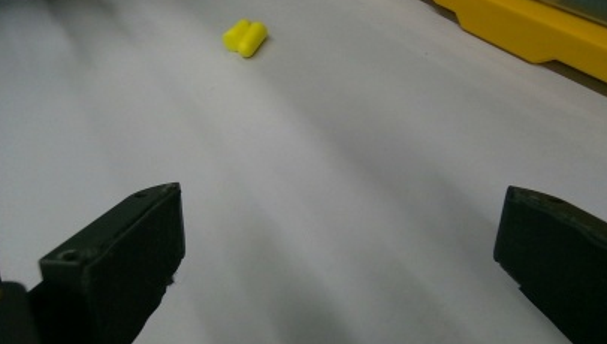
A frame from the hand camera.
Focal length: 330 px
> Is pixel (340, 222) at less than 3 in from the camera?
No.
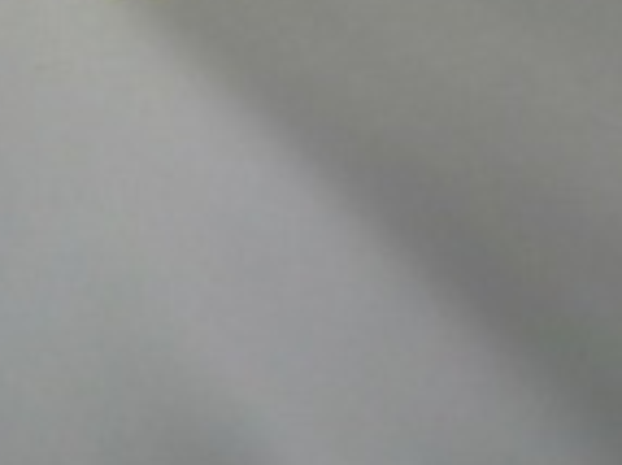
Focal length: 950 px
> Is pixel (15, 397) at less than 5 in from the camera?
No.
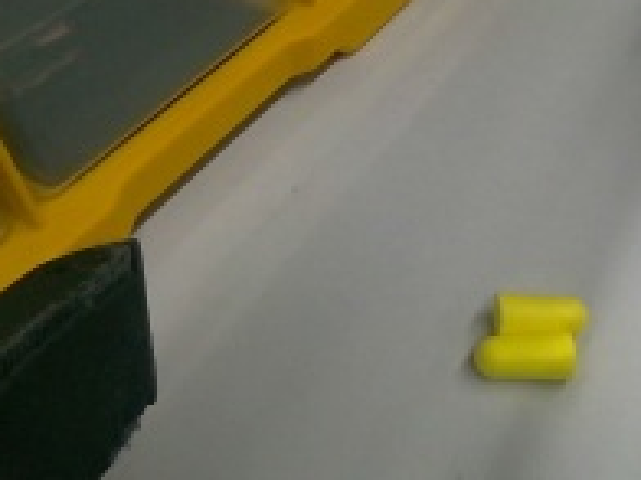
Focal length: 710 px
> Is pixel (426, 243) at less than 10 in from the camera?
Yes.
